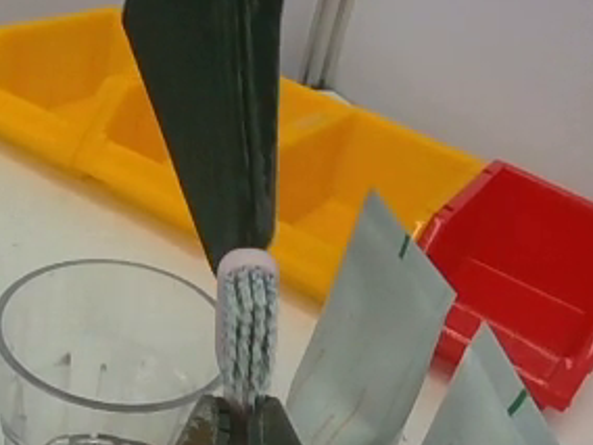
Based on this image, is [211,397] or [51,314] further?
[51,314]

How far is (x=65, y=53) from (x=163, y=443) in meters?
0.489

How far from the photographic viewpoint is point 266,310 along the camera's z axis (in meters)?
0.128

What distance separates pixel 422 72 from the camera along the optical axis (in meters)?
0.867

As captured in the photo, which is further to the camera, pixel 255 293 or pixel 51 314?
pixel 51 314

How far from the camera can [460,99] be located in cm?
82.6

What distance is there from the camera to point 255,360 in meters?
0.128

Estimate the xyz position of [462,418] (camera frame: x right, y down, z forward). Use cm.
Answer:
(3.7, 4.4, 18.1)

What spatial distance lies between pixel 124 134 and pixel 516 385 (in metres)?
0.465

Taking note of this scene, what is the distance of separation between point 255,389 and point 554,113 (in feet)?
2.175

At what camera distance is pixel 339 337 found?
0.209 m

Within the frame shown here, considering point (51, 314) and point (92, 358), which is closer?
point (51, 314)

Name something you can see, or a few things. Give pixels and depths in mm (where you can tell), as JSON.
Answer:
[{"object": "clear glass", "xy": [101, 387]}, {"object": "thin toothbrush", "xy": [247, 331], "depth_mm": 126}]

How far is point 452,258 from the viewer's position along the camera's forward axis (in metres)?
0.567

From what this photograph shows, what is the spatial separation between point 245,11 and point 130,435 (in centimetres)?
16.1

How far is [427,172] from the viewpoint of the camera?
0.626 meters

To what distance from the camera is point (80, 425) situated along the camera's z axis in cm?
24.6

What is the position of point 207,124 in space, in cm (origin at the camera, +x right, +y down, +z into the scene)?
(-1.6, -1.7, 14.8)
